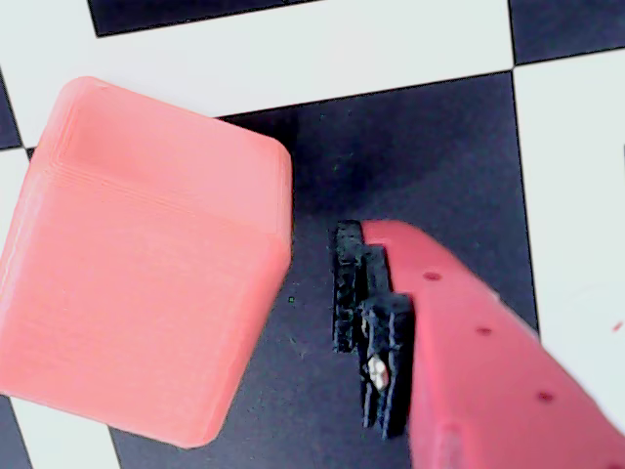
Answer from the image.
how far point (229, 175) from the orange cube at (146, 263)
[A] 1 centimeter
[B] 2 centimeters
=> B
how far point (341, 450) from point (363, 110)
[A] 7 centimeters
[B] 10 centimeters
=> B
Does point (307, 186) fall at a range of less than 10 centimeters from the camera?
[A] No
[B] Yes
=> A
